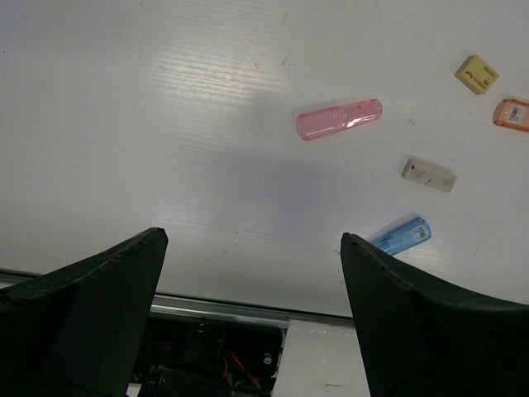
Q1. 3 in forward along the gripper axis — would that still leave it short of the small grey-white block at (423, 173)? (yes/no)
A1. yes

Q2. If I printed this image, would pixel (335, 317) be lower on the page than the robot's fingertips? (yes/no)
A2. yes

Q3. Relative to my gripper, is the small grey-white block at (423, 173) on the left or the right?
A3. right

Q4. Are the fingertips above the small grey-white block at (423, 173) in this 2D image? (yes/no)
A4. no

